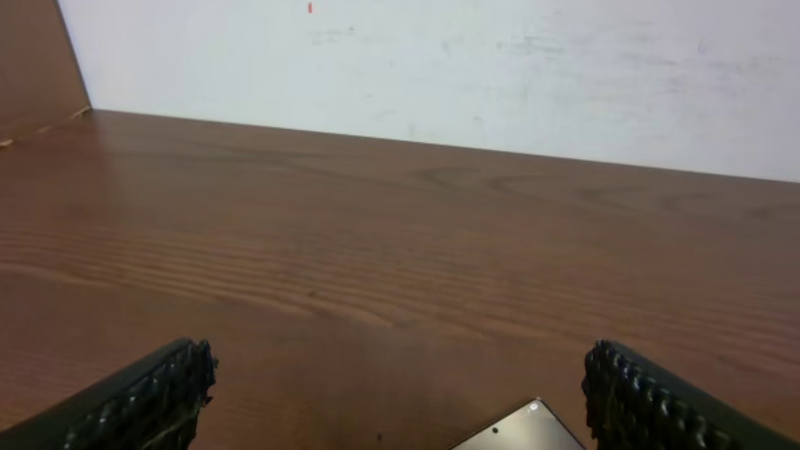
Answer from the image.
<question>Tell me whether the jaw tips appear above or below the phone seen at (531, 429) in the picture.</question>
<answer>The jaw tips appear above the phone seen at (531, 429) in the picture.</answer>
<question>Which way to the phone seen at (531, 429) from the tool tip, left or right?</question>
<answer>The phone seen at (531, 429)? right.</answer>
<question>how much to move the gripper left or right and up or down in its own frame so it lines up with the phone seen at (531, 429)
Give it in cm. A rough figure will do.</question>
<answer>You'd move 8 centimeters to the right and 15 centimeters down.</answer>
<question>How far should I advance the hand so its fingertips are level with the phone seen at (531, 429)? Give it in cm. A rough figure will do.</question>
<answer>10 centimeters.</answer>
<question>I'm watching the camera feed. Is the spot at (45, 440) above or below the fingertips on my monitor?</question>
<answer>The spot at (45, 440) appears below the fingertips in the 2D image.</answer>
